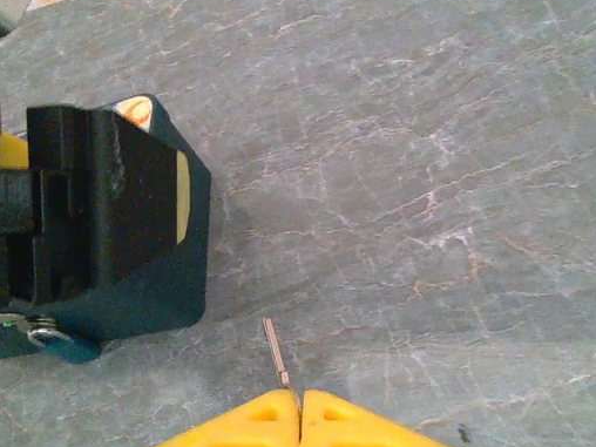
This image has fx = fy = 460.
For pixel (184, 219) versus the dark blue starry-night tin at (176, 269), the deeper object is the dark blue starry-night tin at (176, 269).
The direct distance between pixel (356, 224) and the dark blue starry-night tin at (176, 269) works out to 0.110 m.
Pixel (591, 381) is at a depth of 0.201 m.
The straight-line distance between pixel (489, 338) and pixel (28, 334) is 0.251 m.
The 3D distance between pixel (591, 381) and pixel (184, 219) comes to 0.193 m.
